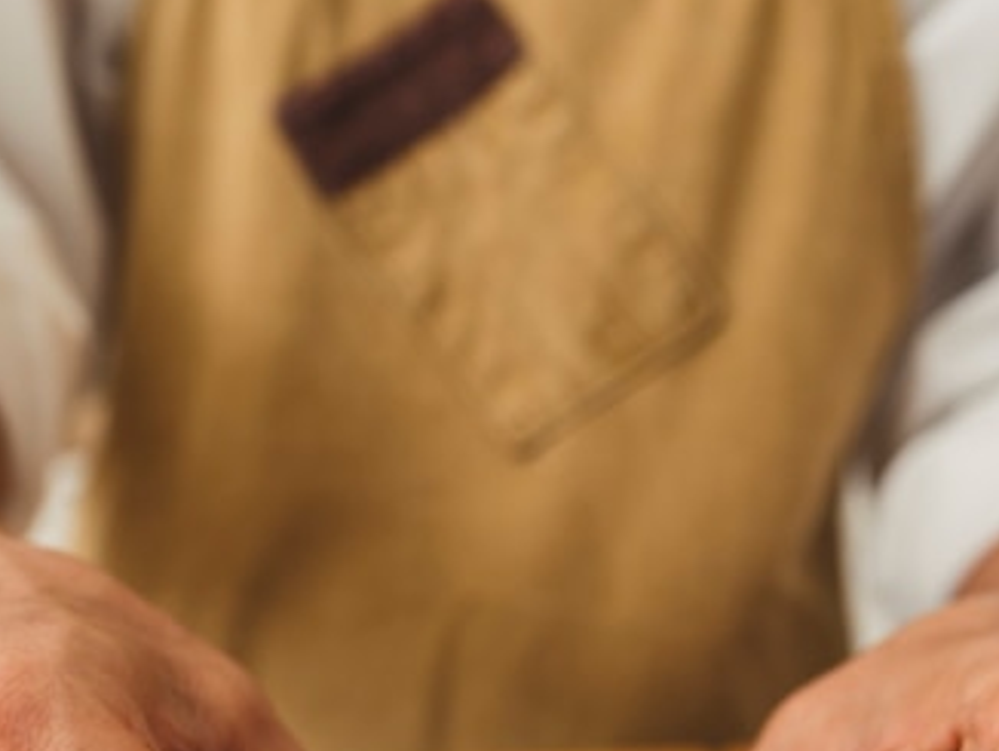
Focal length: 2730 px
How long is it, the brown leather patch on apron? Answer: 9.6cm.
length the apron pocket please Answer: 16.6cm.
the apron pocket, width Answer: 9.6cm.
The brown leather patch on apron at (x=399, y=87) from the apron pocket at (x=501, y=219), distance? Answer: 6.5cm.
